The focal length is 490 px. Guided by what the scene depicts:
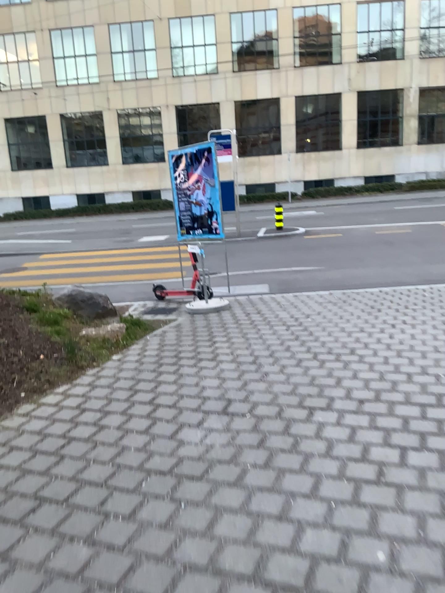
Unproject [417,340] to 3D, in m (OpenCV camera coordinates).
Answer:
(1.85, 0.48, 4.67)

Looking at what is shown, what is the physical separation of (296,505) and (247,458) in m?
0.50

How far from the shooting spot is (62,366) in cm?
445

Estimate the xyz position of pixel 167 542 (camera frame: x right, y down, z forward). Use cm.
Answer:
(-24, 111, 217)

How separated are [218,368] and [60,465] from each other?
1.78 m

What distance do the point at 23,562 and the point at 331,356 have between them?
3010mm

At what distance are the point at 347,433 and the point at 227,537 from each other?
3.77ft

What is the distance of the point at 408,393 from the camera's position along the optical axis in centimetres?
351

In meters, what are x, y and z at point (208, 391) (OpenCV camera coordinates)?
(-0.10, 0.79, 3.86)

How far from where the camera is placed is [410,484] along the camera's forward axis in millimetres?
2461

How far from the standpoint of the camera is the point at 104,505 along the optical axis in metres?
2.47

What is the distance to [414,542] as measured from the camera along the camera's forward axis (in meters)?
2.06

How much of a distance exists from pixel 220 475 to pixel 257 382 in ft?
4.48

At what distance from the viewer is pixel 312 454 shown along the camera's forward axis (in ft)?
9.22

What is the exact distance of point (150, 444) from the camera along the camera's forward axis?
306 centimetres

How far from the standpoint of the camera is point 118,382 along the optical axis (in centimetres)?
416

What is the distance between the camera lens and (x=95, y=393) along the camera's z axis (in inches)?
154

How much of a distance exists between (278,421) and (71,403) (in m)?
1.59
